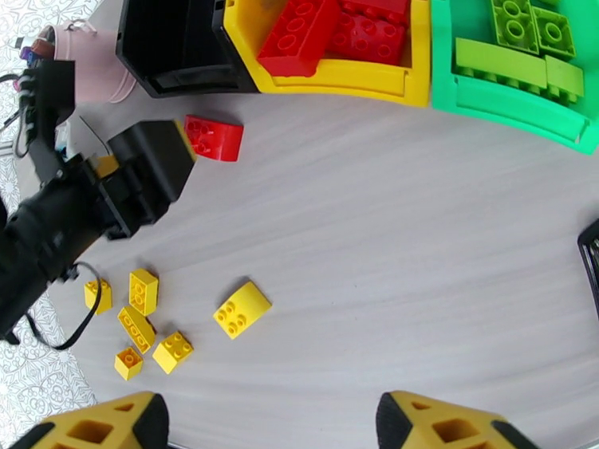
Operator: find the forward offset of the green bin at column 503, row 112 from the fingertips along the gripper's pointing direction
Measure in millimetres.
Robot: About 108 mm.
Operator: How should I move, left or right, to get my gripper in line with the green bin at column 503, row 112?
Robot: Right.
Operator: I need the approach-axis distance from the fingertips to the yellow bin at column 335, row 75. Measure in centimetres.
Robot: About 15.4 cm.
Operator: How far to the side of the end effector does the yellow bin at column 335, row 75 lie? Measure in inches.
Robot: 1.3 in to the right.
